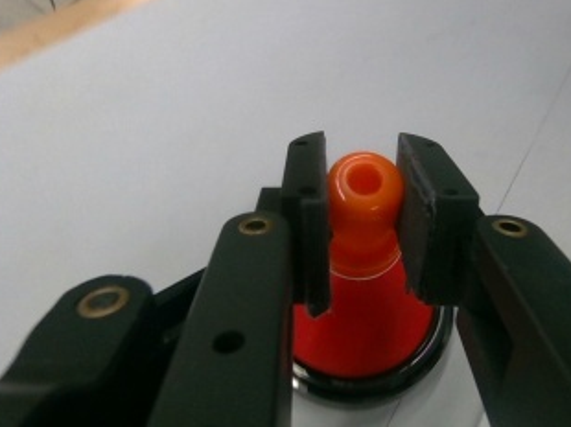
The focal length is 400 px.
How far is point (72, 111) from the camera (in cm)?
21.9
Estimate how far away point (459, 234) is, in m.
0.083
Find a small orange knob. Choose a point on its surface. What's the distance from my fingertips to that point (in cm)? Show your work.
Where the fingertips would meet: at (351, 189), depth ≈ 10.8 cm
Small orange knob: at (363, 175), depth ≈ 10.4 cm
Ahead = object depth - fingertip depth = 10.4 - 10.8 = -0.4 cm
Right of the fingertips ≈ 0.3 cm
Down from the fingertips ≈ -0.3 cm
Straight-line distance = √(ahead² + right² + down²) = √((-0.4)² + 0.3² + (-0.3)²) = 0.6 cm
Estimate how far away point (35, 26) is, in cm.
32.0
